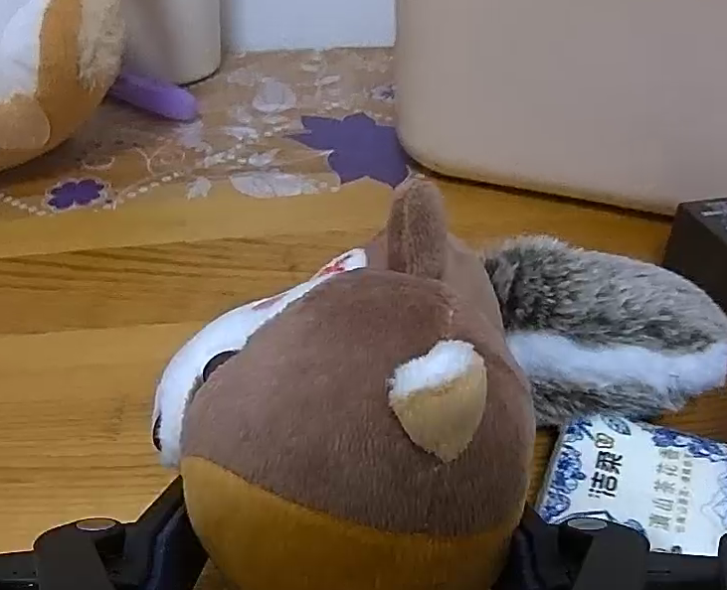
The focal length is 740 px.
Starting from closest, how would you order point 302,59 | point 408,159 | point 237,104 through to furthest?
1. point 408,159
2. point 237,104
3. point 302,59

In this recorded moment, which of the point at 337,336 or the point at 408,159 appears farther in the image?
the point at 408,159

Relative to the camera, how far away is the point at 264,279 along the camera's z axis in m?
0.259

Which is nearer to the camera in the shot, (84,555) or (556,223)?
(84,555)

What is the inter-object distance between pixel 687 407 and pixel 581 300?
7.1 centimetres

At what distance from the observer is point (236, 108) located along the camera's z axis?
379mm

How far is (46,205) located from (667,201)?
0.262 meters

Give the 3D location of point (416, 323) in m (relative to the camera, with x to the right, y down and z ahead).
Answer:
(0.007, 0.004, 0.097)

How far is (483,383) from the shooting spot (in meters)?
0.093

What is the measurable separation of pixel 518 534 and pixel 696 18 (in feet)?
0.693

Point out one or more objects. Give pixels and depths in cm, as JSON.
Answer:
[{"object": "beige plastic container", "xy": [672, 51], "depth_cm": 24.8}, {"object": "blue-and-white tissue pack", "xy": [654, 476], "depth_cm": 16.7}, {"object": "brown squirrel plush", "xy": [345, 437], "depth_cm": 9.2}]

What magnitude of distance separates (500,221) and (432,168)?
40mm

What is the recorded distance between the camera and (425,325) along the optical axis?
0.097m

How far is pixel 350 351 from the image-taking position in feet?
0.315

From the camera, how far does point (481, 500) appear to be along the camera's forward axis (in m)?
0.096

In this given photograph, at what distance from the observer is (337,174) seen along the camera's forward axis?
322mm

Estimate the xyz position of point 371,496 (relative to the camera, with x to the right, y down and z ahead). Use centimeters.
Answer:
(0.1, 2.5, 9.1)

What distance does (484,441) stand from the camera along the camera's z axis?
95mm
